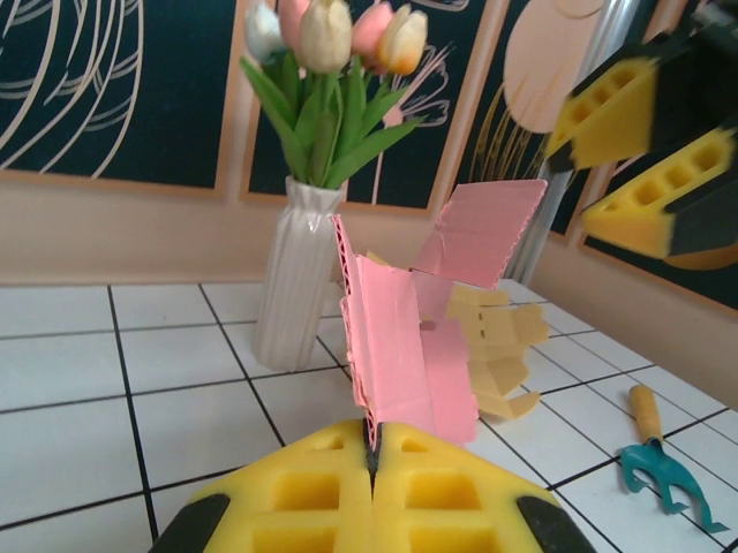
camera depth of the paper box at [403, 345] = 0.13 metres
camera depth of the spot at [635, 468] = 0.43 metres
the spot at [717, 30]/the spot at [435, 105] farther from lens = the spot at [435, 105]
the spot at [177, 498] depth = 0.29 metres
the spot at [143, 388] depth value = 0.38 metres
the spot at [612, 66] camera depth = 0.23 metres
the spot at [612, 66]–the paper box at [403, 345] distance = 0.19 metres
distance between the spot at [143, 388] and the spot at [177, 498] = 0.12 metres
